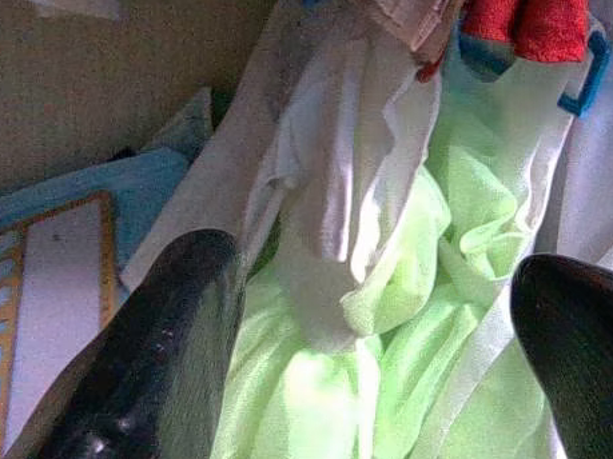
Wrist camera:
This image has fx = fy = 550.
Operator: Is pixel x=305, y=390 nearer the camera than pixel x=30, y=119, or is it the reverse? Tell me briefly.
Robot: Pixel x=305, y=390.
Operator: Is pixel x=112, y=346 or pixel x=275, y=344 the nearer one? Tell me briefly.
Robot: Should be pixel x=112, y=346.
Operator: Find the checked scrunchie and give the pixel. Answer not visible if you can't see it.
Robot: not visible
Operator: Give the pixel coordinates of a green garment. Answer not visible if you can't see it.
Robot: x=425, y=351
